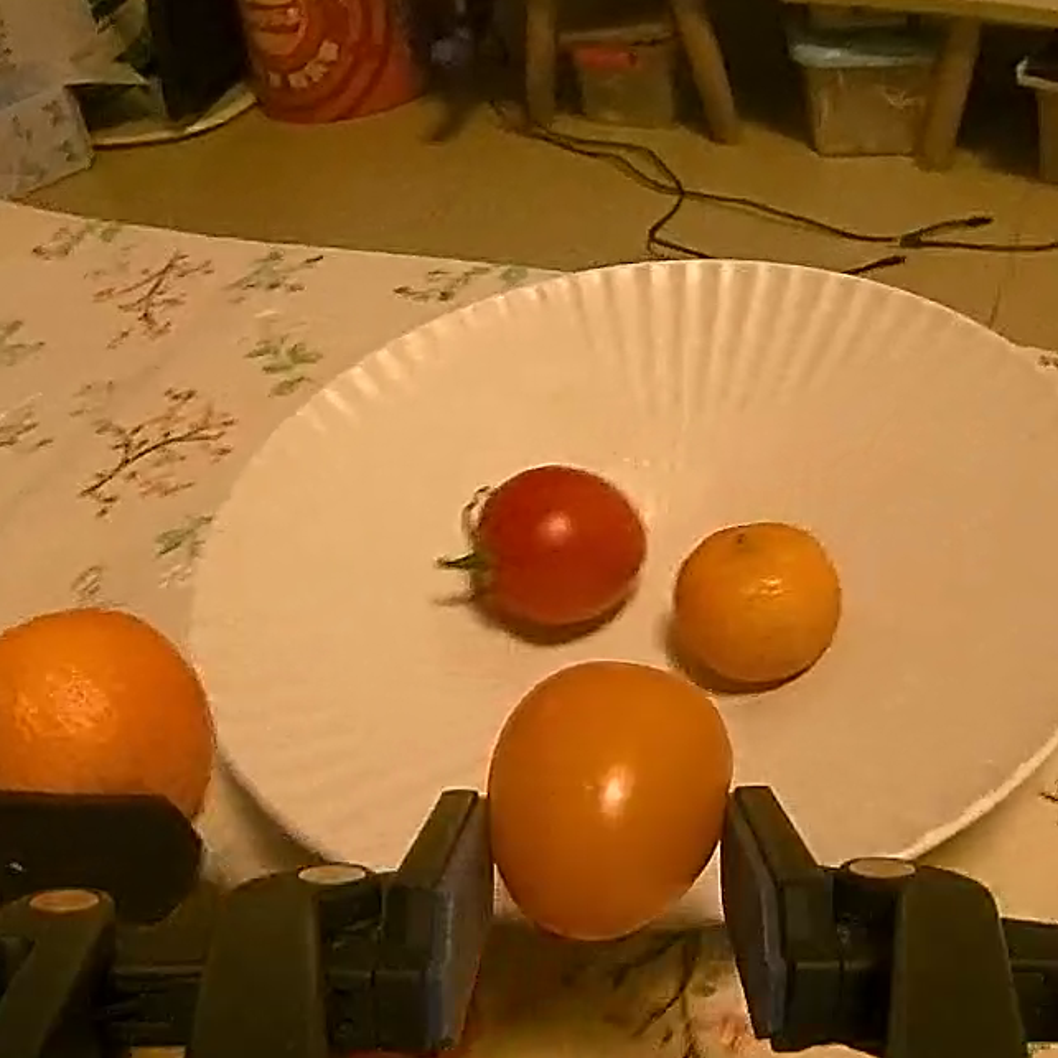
If the red tomato at (x=552, y=541) rolls and bumps the orange at (x=68, y=697), does the orange at (x=68, y=697) get pushed right or left as the camera sees it?
Answer: Left.
Setting something down next to the red tomato at (x=552, y=541) but not between the orange at (x=68, y=697) and the red tomato at (x=552, y=541), which side of the red tomato at (x=552, y=541) should it go, left or right?
Answer: Right.
If a robot cleared objects in order of distance from the camera, farthest first, would the orange at (x=68, y=697) be cleared before the red tomato at (x=552, y=541)?
Answer: No.
